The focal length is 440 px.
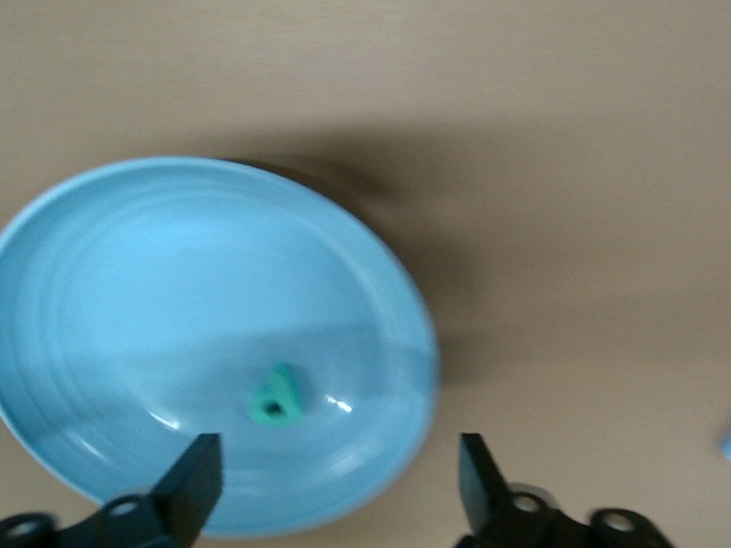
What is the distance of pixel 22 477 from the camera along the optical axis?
249 millimetres

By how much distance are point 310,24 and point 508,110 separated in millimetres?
85

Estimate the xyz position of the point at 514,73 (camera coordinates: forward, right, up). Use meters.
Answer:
(0.175, 0.058, 0.082)

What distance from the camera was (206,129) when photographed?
0.179m

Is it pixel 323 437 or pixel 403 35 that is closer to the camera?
pixel 403 35

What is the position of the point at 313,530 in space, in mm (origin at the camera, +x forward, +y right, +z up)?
(275, -35, -157)

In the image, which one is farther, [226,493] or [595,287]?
[226,493]

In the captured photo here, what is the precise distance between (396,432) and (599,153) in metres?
0.158

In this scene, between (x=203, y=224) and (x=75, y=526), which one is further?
(x=203, y=224)

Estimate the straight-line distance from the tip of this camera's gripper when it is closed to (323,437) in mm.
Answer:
75

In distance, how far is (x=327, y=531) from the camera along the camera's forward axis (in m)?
0.276

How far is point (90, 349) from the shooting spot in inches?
8.27

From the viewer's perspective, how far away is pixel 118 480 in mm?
229

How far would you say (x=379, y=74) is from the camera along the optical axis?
17.3cm

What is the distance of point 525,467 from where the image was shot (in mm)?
260

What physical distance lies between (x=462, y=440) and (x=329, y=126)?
5.09 inches

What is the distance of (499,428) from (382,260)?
131 mm

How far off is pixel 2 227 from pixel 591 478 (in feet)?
1.102

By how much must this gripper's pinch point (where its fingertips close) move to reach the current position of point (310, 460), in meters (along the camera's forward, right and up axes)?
(0.075, -0.022, -0.036)

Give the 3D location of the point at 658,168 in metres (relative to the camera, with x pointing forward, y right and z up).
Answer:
(0.191, 0.126, 0.048)

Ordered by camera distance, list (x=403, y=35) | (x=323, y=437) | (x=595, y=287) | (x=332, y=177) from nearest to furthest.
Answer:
(x=403, y=35) → (x=332, y=177) → (x=595, y=287) → (x=323, y=437)

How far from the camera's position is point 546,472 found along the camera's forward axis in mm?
262

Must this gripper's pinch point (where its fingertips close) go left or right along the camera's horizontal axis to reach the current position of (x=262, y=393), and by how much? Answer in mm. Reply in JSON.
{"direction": "left", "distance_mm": 43}

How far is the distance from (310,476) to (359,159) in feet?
0.555

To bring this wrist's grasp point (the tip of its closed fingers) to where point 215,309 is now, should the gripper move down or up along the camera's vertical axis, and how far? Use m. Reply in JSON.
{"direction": "up", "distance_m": 0.048}

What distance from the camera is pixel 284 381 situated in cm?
21.6

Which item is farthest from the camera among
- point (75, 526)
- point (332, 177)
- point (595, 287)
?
point (595, 287)
